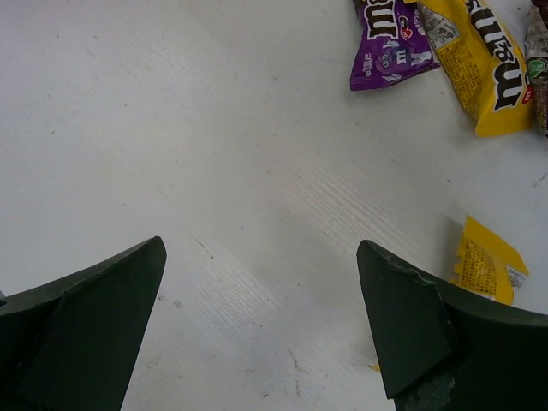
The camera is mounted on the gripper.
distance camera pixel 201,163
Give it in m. Approx. 0.279 m.
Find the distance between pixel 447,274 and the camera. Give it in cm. Approx. 25.0 cm.
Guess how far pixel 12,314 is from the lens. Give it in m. Approx. 0.066 m.
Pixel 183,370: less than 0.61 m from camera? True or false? True.
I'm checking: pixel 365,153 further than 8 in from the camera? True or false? True.
